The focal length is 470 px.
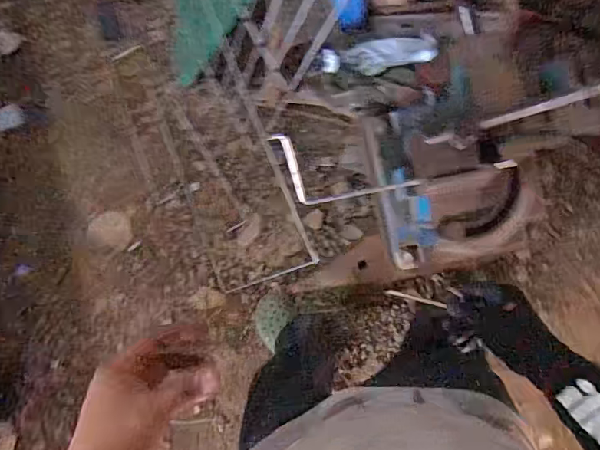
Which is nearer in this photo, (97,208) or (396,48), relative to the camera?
(396,48)

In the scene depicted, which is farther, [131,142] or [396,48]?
[131,142]

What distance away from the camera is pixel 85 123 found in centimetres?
143.6

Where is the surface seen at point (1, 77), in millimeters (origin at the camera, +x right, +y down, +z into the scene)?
(-784, -391, 1398)

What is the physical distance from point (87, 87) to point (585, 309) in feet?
5.214

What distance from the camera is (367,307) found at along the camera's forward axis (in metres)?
1.344

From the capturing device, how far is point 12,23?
1.389m

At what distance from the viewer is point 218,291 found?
1.367m

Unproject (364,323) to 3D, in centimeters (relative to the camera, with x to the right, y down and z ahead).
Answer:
(19.6, 29.2, 135.0)

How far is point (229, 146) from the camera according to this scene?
130.0 cm

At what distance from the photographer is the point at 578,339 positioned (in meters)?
1.347

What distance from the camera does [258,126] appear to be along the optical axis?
0.982 m

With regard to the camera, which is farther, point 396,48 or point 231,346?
point 231,346

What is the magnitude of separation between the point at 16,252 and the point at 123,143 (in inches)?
16.35

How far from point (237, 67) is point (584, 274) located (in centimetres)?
113.4

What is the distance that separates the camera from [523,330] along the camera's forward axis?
19.84 inches

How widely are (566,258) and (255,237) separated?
3.113ft

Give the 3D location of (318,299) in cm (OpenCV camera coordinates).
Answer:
(6.2, 21.6, 134.1)

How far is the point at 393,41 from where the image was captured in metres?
0.756

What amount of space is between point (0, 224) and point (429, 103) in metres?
1.231

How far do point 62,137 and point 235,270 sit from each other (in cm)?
61.1
